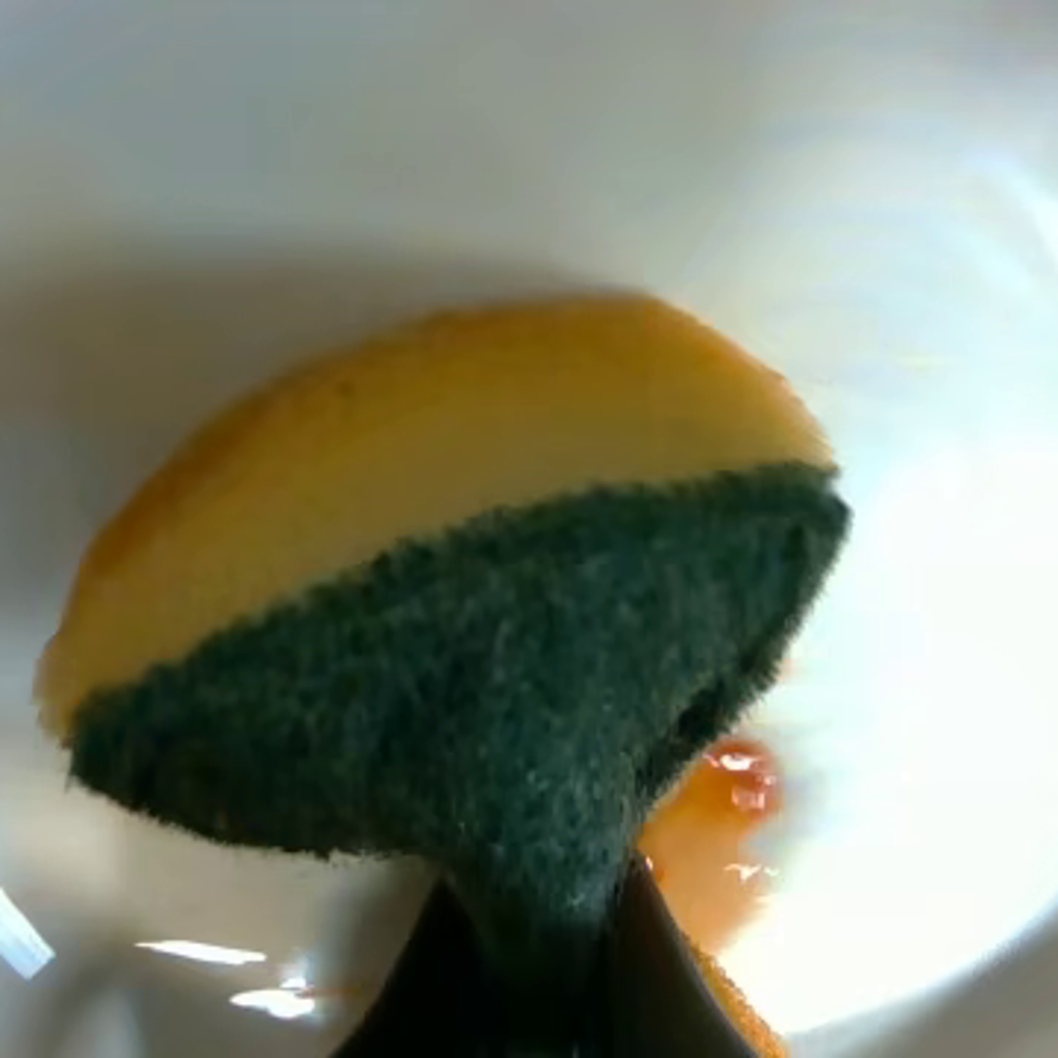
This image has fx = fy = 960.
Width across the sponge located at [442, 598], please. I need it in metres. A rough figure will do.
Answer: 0.05m
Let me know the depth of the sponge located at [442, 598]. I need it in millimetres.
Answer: 64mm
